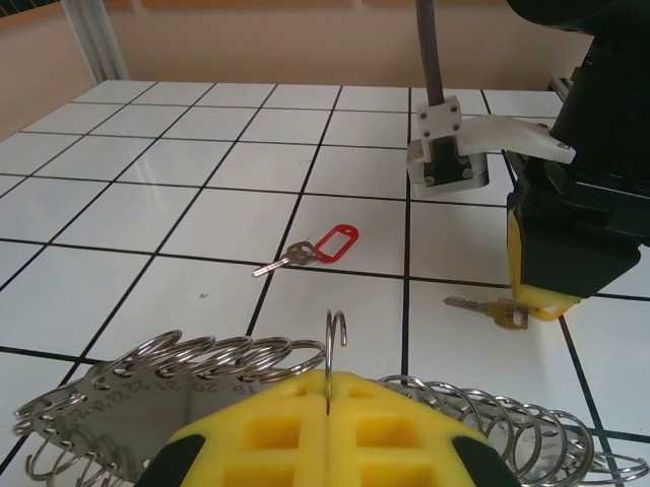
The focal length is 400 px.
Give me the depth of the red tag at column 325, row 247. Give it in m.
Approx. 0.322 metres.
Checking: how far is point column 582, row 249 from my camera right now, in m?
Approx. 0.185 metres.
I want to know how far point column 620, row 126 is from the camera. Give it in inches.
Approx. 6.2 inches.
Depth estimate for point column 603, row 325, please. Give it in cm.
Approx. 25.5 centimetres.
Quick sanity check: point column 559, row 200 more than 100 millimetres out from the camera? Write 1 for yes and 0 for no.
1
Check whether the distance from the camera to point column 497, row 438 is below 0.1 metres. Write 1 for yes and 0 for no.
0
